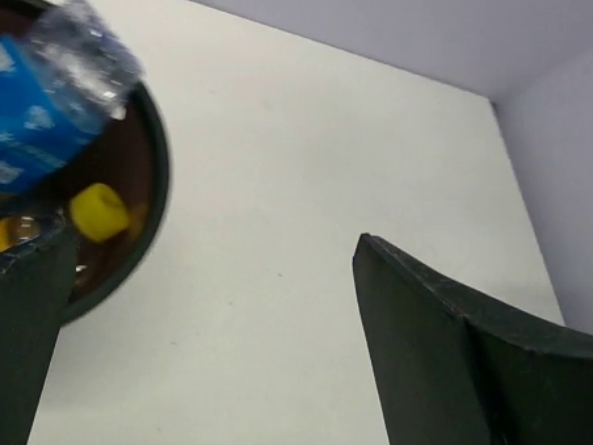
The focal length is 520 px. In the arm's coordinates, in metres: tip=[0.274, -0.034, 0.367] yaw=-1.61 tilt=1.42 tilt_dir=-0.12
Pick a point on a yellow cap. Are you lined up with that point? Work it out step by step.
Yellow cap: at (99, 213)
Spot straight below the gripper: (26, 390)
Error right in the image ≈ -0.005 m (as if seen from straight overhead; perspective puts the point's pixel right of the landing spot)
Error up in the image ≈ 0.072 m
Image right, in the arm's axes = (cos(yaw), sin(yaw)) = (cos(-1.61), sin(-1.61)) = (-0.039, -0.999)
Image up, in the arm's axes = (-sin(yaw), cos(yaw)) = (0.999, -0.039)
Move = error right * image right + error up * image up = -0.005 * (-0.039, -0.999) + 0.072 * (0.999, -0.039) = (0.072, 0.002) m
New position = tip + move = (0.274, -0.034) + (0.072, 0.002) = (0.346, -0.032) m
Distance to move = sqrt(0.072^2 + 0.002^2) = 0.072 m
Lined up (within 0.02 m)? 0.072 >= 0.02, so no
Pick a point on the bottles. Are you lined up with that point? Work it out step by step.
Bottles: at (11, 114)
Spot straight below the gripper: (26, 390)
Error right in the image ≈ -0.063 m
Error up in the image ≈ 0.097 m
Image right, in the arm's axes = (cos(yaw), sin(yaw)) = (cos(-1.61), sin(-1.61)) = (-0.039, -0.999)
Image up, in the arm's axes = (-sin(yaw), cos(yaw)) = (0.999, -0.039)
Move = error right * image right + error up * image up = -0.063 * (-0.039, -0.999) + 0.097 * (0.999, -0.039) = (0.099, 0.059) m
New position = tip + move = (0.274, -0.034) + (0.099, 0.059) = (0.373, 0.025) m
Distance to move = sqrt(0.099^2 + 0.059^2) = 0.115 m
Lined up (within 0.02 m)? 0.115 >= 0.02, so no
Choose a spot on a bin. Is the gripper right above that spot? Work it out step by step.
Bin: at (152, 147)
Spot straight below the gripper: (26, 390)
Error right in the image ≈ 0.017 m
Error up in the image ≈ 0.111 m
Image right, in the arm's axes = (cos(yaw), sin(yaw)) = (cos(-1.61), sin(-1.61)) = (-0.039, -0.999)
Image up, in the arm's axes = (-sin(yaw), cos(yaw)) = (0.999, -0.039)
Move = error right * image right + error up * image up = 0.017 * (-0.039, -0.999) + 0.111 * (0.999, -0.039) = (0.110, -0.021) m
New position = tip + move = (0.274, -0.034) + (0.110, -0.021) = (0.384, -0.055) m
Distance to move = sqrt(0.110^2 + (-0.021)^2) = 0.112 m
Lined up (within 0.02 m)? 0.112 >= 0.02, so no
